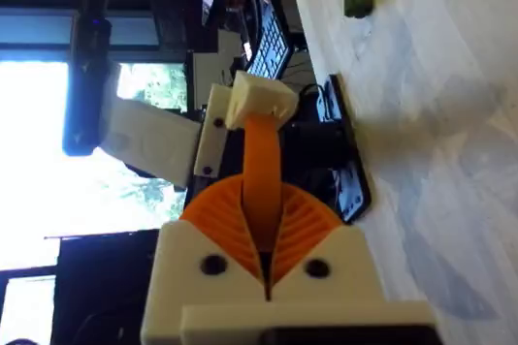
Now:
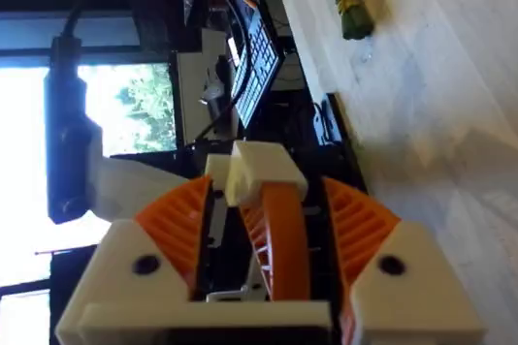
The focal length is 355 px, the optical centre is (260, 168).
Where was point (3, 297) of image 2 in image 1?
[10, 280]
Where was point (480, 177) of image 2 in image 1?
[459, 132]
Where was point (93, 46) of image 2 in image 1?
[113, 43]
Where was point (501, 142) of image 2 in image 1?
[476, 96]
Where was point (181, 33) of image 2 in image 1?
[198, 32]
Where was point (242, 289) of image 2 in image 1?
hidden
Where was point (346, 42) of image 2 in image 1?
[348, 21]
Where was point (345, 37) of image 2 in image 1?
[347, 14]
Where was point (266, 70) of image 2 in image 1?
[276, 61]
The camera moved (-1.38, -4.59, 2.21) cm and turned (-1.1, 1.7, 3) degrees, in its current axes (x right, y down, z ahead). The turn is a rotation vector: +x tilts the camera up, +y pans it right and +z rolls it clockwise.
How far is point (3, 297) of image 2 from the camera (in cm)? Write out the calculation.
Same point in image 1: (10, 280)
Lens distortion: small
Without the rotation = (10, 280) rotated by (1.1, -1.7, -3) degrees = (2, 288)
Parallax in y = 288 − 297 = -9 px, too small to triangulate
Estimated depth ≈ 222.9 cm
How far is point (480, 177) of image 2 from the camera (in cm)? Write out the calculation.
Same point in image 1: (459, 132)
Lens distortion: small
Without the rotation = (459, 132) rotated by (1.1, -1.7, -3) degrees = (444, 116)
Parallax in y = 116 − 177 = -61 px
Pixels from centre = 116 − 168 = -52 px
Depth = (focal length × move down − pixels from centre × move ahead) / parallax = (355 × (-4.59) − (-52) × 2.21) / (-61) = (-1629.45 − (-114.92)) / (-61) = -1514.53 / (-61) = 24.8 cm
